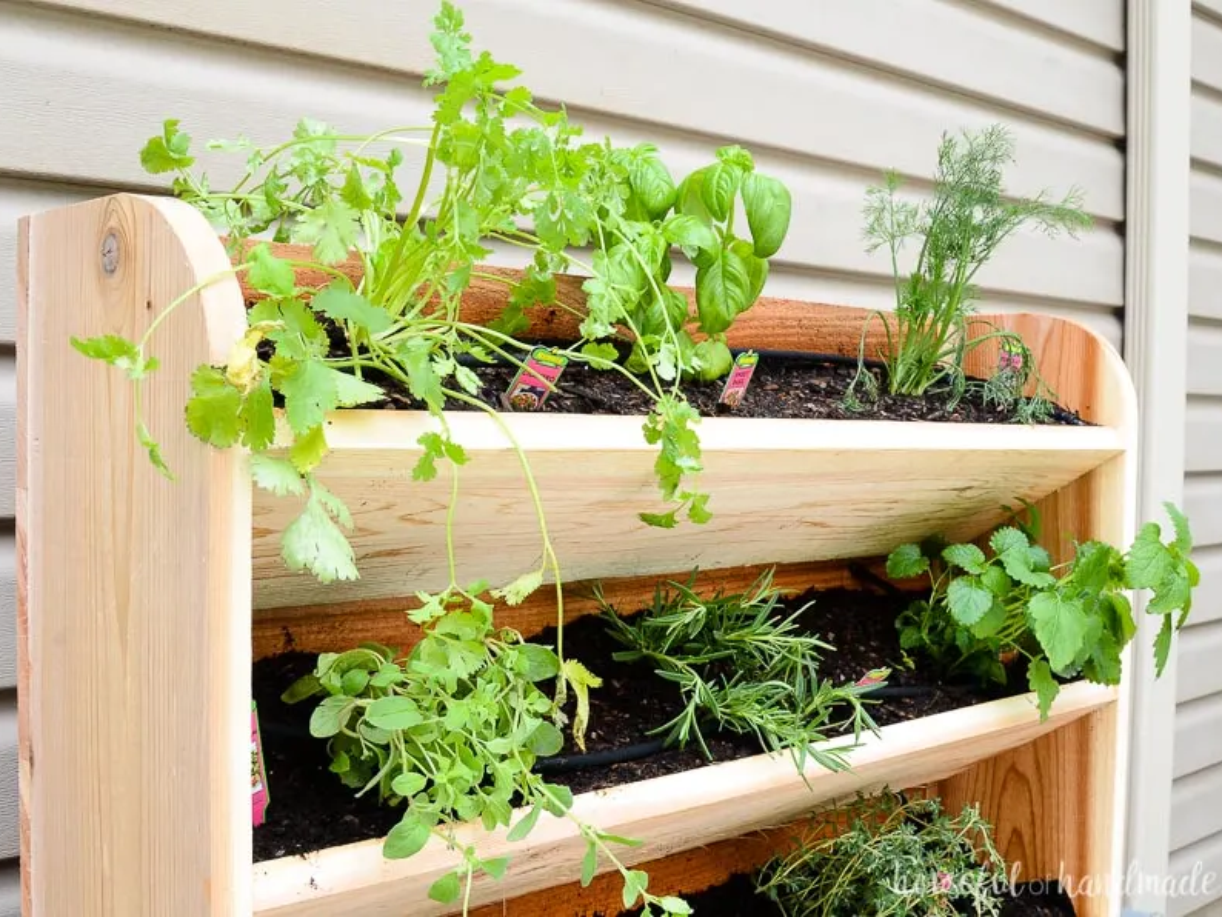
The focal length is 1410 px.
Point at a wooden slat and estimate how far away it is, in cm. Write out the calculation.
Position in the image: (728, 456)
Opposite edges: (260, 511), (1128, 419)
Size in pixels = sqrt((1128 - 260)^2 + (511 - 419)^2) = 873 px
Physical size: about 63.3 cm
Distance = focal length * physical size / size in pixels = 1410 * 63.3 / 873 = 102.2 cm
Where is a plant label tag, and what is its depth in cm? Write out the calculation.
Position in the image: (257, 768)
Opposite edges: (251, 700), (260, 823)
Size in pixels = sqrt((260 - 251)^2 + (823 - 700)^2) = 123 px
Physical size: about 7.2 cm
Distance = focal length * physical size / size in pixels = 1410 * 7.2 / 123 = 82.5 cm
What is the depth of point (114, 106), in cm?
102.7
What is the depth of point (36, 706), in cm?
90.5
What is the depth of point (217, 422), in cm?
71.6
